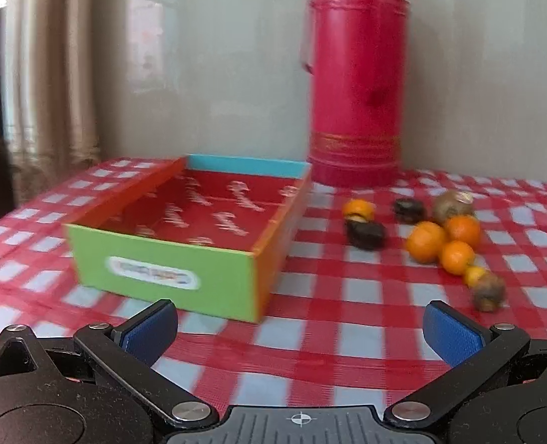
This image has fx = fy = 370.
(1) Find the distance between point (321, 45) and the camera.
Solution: 49.0 cm
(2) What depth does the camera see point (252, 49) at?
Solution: 63.1 cm
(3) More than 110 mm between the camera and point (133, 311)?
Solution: yes
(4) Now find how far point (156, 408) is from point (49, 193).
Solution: 57.0 cm
